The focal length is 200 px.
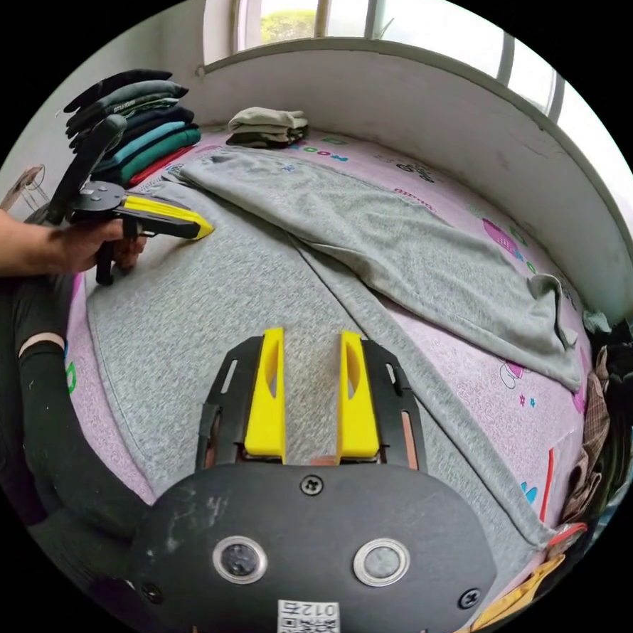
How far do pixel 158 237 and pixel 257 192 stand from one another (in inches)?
7.62

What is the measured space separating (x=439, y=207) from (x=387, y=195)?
162 millimetres

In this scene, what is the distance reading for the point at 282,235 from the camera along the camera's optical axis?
283 millimetres

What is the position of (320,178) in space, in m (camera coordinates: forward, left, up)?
(0.404, -0.010, 0.322)

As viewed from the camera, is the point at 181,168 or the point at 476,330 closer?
the point at 476,330

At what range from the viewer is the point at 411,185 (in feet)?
1.505

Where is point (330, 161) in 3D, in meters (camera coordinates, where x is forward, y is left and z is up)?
(0.484, -0.042, 0.450)

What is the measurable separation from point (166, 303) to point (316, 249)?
21.2 centimetres

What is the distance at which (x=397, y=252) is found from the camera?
28.8cm

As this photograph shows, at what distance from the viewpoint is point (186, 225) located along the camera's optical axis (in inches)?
8.88

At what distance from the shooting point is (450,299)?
0.248 metres

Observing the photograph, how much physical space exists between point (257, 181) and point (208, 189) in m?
0.107

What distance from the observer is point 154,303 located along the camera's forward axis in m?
0.213

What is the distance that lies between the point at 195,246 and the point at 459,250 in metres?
0.460

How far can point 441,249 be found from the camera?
309 mm

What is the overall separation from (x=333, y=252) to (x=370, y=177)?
365mm

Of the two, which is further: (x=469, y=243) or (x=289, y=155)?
(x=289, y=155)

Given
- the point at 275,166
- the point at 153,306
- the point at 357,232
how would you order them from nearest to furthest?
1. the point at 153,306
2. the point at 357,232
3. the point at 275,166

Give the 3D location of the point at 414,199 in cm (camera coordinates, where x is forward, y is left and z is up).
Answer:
(41.1, -23.9, 28.8)

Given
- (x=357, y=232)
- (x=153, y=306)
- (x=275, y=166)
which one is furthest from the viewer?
(x=275, y=166)

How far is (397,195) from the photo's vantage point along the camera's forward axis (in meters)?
0.396

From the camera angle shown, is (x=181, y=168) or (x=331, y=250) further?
(x=181, y=168)

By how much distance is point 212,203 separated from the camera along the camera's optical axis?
32.3cm
